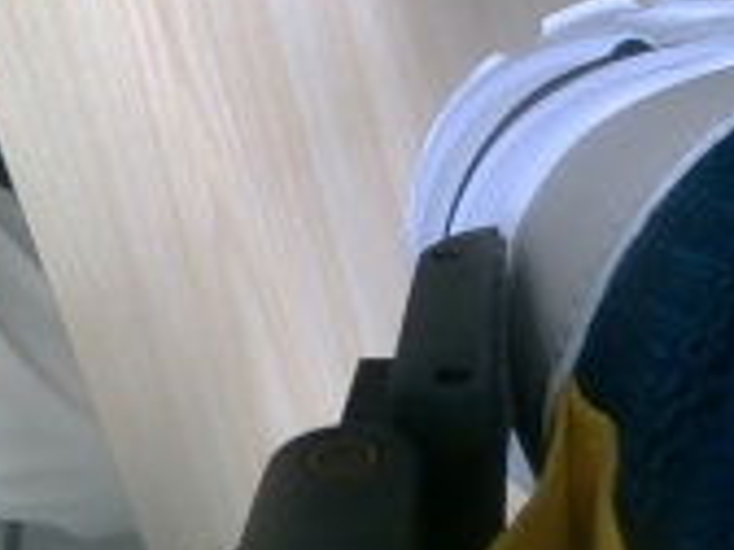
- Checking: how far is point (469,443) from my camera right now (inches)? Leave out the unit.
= 3.1
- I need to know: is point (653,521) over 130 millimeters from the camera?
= no
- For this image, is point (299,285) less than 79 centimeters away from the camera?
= yes
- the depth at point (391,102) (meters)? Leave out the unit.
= 0.366
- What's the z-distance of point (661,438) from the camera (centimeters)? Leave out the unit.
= 7.1
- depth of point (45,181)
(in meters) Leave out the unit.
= 0.374
